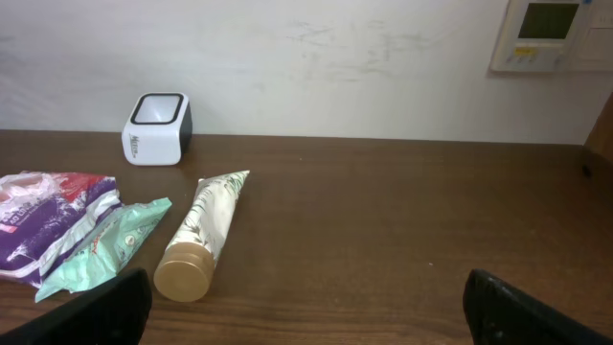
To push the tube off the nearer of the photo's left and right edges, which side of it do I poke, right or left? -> right
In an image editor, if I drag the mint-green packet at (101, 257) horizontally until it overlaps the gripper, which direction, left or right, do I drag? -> right
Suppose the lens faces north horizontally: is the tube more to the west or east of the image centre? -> west
